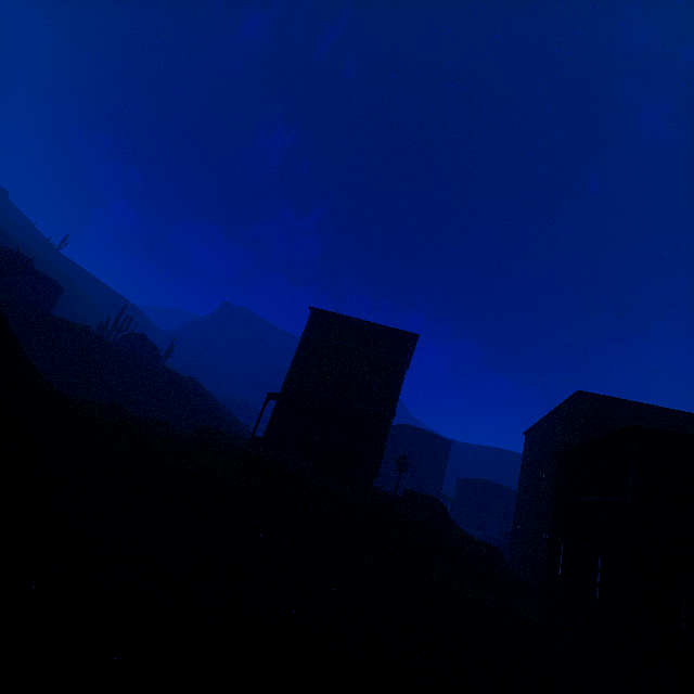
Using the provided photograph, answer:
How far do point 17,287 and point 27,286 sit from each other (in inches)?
32.3

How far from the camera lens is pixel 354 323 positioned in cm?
2603

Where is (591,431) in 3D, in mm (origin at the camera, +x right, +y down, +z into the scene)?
(13312, 4575, 18891)

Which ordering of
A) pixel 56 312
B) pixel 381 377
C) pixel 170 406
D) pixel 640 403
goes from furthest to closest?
pixel 56 312
pixel 170 406
pixel 381 377
pixel 640 403

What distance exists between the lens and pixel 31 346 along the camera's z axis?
2500 cm

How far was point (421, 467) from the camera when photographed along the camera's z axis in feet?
159

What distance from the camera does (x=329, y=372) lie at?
2484 centimetres

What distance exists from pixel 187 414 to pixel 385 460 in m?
28.7

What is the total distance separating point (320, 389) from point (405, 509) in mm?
9506

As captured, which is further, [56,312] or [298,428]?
[56,312]

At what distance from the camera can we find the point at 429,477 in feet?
158

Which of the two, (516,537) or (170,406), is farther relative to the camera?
(170,406)

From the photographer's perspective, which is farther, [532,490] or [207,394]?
[207,394]

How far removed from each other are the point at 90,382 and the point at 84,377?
545 mm

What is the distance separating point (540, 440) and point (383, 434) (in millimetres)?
12909

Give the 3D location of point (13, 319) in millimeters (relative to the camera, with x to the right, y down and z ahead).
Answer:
(-24399, -2023, 25391)

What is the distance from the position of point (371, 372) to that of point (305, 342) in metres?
5.43

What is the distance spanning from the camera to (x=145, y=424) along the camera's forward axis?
18.4 metres

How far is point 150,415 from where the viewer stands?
101ft

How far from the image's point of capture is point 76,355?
2759 cm

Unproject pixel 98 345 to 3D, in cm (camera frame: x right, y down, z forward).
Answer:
(-2214, -14, 3088)

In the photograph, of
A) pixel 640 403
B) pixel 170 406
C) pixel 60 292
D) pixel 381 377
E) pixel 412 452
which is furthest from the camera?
pixel 412 452

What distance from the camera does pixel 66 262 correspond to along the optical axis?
252 feet
